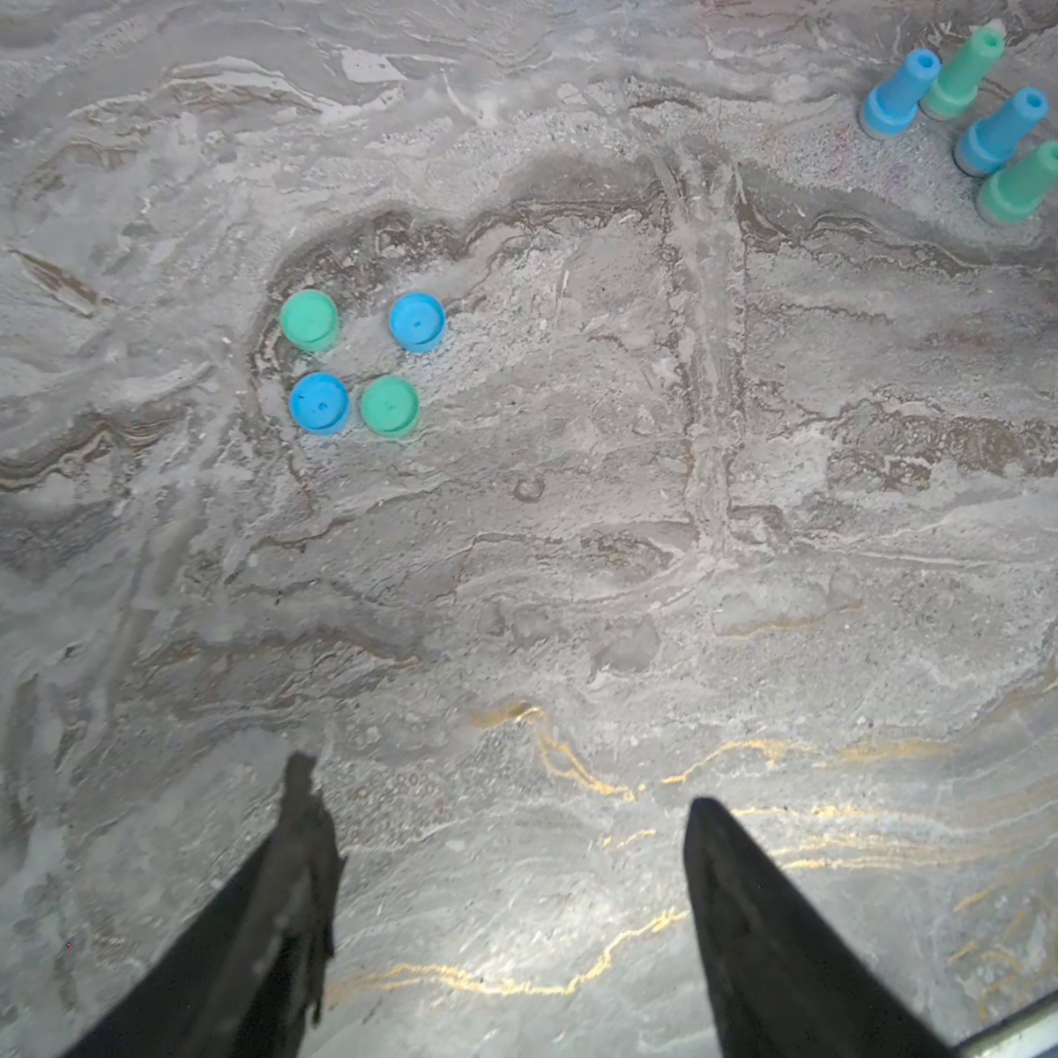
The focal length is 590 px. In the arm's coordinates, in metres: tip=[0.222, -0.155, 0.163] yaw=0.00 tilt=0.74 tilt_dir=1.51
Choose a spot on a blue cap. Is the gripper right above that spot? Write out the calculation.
Blue cap: at (319, 404)
Where the gripper would land: (489, 735)
Error right in the picture ≈ -0.077 m
Error up in the picture ≈ 0.132 m
Picture right, in the arm's axes = (cos(yaw), sin(yaw)) = (cos(0.00), sin(0.00)) = (1.000, 0.000)
Picture up, in the arm's axes = (-sin(yaw), cos(yaw)) = (0.000, 1.000)
Move = error right × picture right + error up × picture up = -0.077 × (1.000, 0.000) + 0.132 × (0.000, 1.000) = (-0.077, 0.132) m
New position = tip + move = (0.222, -0.155) + (-0.077, 0.132) = (0.145, -0.023) m
Length of the move = √((-0.077)² + 0.132²) = 0.153 m
Lined up (within 0.02 m)? 0.153 ≥ 0.02, so no
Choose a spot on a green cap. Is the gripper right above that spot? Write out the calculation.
Green cap: at (391, 407)
Where the gripper would land: (489, 735)
Error right in the picture ≈ -0.045 m
Error up in the picture ≈ 0.131 m
Picture right, in the arm's axes = (cos(yaw), sin(yaw)) = (cos(0.00), sin(0.00)) = (1.000, 0.000)
Picture up, in the arm's axes = (-sin(yaw), cos(yaw)) = (0.000, 1.000)
Move = error right × picture right + error up × picture up = -0.045 × (1.000, 0.000) + 0.131 × (0.000, 1.000) = (-0.045, 0.131) m
New position = tip + move = (0.222, -0.155) + (-0.045, 0.131) = (0.177, -0.024) m
Length of the move = √((-0.045)² + 0.131²) = 0.139 m
Lined up (within 0.02 m)? 0.139 ≥ 0.02, so no
